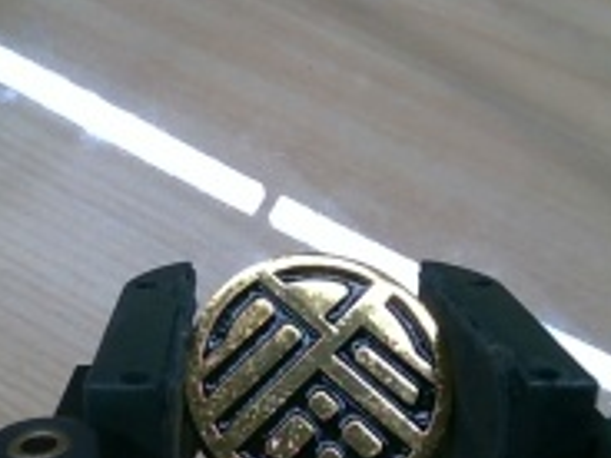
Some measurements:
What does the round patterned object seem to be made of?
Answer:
It seems to be made of gold-coloured metal.
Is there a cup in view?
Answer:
No, there is no cup in view.
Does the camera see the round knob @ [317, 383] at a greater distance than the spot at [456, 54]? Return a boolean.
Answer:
false
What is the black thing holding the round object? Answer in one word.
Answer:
Gripper
